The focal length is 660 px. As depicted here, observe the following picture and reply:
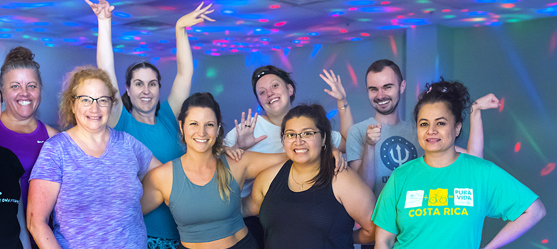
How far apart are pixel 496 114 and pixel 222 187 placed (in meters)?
5.44

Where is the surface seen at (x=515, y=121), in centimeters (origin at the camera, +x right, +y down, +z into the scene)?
(255, -3, 725)

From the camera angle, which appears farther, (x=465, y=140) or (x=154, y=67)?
(x=465, y=140)

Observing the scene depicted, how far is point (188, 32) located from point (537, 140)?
394cm

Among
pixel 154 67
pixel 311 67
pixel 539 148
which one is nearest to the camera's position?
pixel 154 67

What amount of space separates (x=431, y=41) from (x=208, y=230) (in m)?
5.32

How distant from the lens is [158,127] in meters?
3.10

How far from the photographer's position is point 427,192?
7.43 feet

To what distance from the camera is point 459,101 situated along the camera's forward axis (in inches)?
95.7

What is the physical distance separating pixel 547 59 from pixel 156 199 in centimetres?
553

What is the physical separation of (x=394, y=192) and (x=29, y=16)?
5279 millimetres

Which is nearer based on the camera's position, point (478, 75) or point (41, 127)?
point (41, 127)

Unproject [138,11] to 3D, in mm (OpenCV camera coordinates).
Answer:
(-1347, -1089, 6273)

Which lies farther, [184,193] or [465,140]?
[465,140]

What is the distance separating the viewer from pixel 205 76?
9776 mm

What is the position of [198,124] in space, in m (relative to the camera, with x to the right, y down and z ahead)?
(-0.32, 0.00, 2.60)

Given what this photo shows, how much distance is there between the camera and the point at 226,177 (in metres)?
2.61

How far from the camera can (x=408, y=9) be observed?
6.41 metres

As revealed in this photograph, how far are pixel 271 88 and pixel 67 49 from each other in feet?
20.0

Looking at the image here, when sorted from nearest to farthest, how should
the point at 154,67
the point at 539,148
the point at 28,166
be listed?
the point at 28,166 < the point at 154,67 < the point at 539,148

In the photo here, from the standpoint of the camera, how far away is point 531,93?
7144 millimetres

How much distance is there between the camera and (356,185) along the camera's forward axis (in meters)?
2.51

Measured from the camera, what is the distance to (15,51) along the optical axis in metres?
2.69
